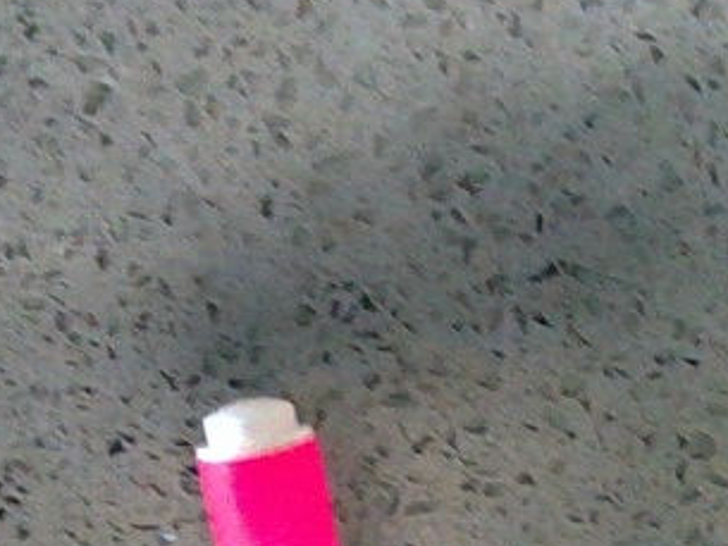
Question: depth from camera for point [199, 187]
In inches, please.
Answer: 5.0 in

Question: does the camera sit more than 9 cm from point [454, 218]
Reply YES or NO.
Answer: YES

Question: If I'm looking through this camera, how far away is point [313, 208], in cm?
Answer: 12.6 cm

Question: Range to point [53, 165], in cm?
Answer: 12.7 cm

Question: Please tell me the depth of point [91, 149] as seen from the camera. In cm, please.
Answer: 12.7 cm

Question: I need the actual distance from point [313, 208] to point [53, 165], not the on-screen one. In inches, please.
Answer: 1.4 in

